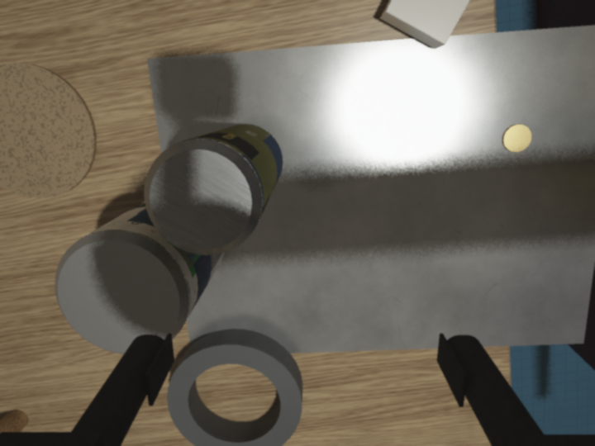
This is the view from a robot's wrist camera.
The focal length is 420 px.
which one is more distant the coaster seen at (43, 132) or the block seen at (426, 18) coaster
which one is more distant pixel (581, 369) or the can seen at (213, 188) pixel (581, 369)
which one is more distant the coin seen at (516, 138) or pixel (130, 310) coin seen at (516, 138)
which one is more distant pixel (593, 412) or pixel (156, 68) pixel (593, 412)
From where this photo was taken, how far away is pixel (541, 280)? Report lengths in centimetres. 33.0
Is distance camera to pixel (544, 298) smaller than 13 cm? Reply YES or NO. NO
